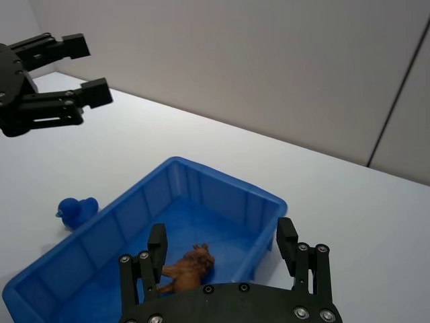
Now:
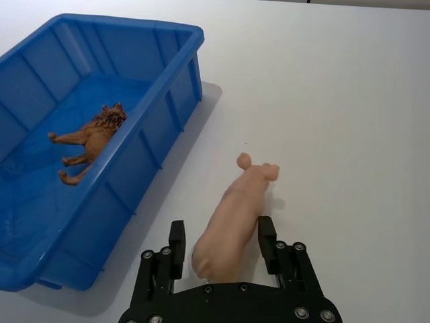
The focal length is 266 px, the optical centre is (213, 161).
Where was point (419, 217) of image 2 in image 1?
out of view
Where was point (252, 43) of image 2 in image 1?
[317, 198]
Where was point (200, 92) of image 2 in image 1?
[272, 244]
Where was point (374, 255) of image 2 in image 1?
out of view
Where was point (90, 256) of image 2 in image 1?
out of view
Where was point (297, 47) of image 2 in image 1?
[357, 213]
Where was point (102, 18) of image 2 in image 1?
[206, 169]
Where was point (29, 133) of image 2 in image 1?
[126, 245]
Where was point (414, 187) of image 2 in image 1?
out of view
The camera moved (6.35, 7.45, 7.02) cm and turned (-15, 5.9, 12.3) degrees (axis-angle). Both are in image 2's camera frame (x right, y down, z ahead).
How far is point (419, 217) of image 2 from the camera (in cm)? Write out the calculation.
In image 1: out of view, so can't triangulate
Depth ≈ 19.4 cm
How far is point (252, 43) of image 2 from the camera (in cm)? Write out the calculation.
In image 1: (317, 198)
Lens distortion: small
Corrected for the turn = (317, 198) rotated by (15, -5.9, -12.3) degrees = (285, 109)
Shift in y = 109 − 43 = 66 px
Pixels from centre = 109 − 161 = -52 px
Depth = (focal length × move down − pixels from centre × move ahead) ÷ shift = (266 × 7.45 − (-52) × 7.02) ÷ 66 = (1981.7 − (-365.04)) ÷ 66 = 2346.74 ÷ 66 = 35.6 cm
